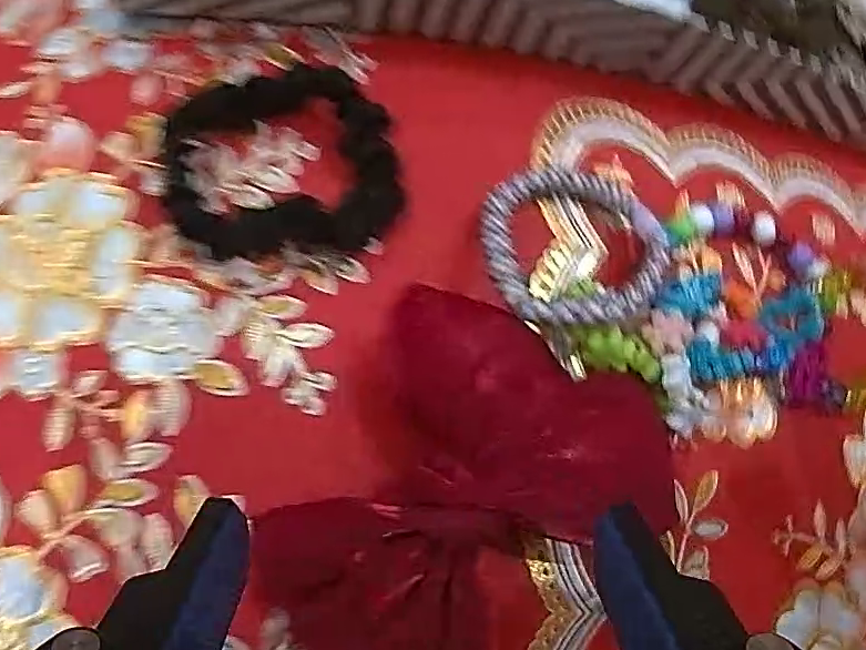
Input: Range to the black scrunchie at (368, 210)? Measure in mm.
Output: I'd estimate 173 millimetres.
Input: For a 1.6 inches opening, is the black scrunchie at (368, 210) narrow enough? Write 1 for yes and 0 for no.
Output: 0
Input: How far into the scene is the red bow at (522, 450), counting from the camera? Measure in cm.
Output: Its depth is about 15.5 centimetres.
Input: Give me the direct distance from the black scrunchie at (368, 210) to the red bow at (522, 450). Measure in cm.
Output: Straight line: 7.2 centimetres.
